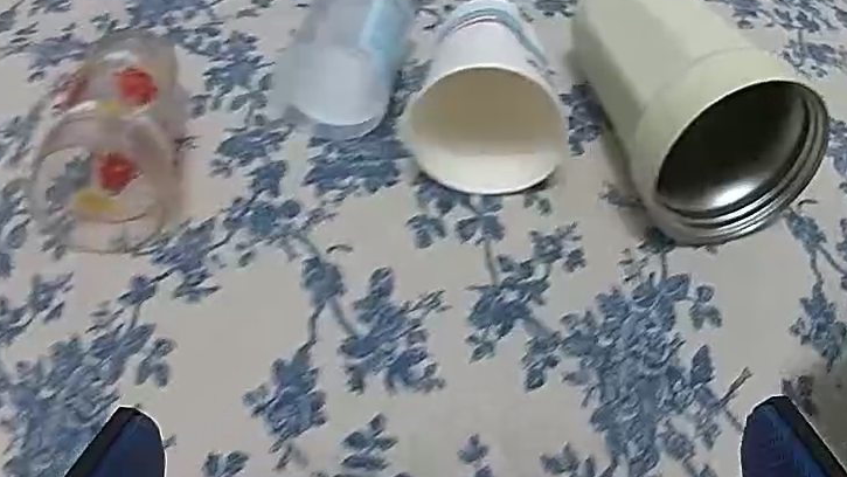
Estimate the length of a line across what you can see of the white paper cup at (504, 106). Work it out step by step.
Actual size ≈ 6.7 cm
Edge pixels: (429, 71), (565, 135)
Size in the image = √((565 - 429)² + (135 - 71)²) = 150 px
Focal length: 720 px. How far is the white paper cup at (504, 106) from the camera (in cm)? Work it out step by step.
Depth = focal length × actual size / size in the image = 720 × 6.7 / 150 = 32.2 cm
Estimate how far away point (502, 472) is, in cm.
24.9
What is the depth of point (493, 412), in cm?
26.5
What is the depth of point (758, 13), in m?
0.457
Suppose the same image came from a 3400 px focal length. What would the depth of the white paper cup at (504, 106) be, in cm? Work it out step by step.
Depth = focal length × actual size / size in the image = 3400 × 6.7 / 150 = 151.9 cm
